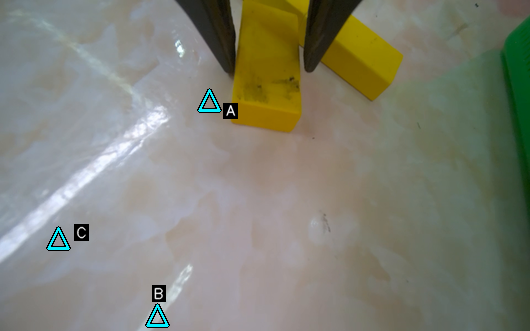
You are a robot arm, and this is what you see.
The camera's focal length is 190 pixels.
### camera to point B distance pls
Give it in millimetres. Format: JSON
{"estimate_mm": 59}

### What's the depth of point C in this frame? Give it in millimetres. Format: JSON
{"estimate_mm": 59}

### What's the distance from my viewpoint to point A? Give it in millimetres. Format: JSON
{"estimate_mm": 92}

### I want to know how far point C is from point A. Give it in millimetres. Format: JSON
{"estimate_mm": 73}

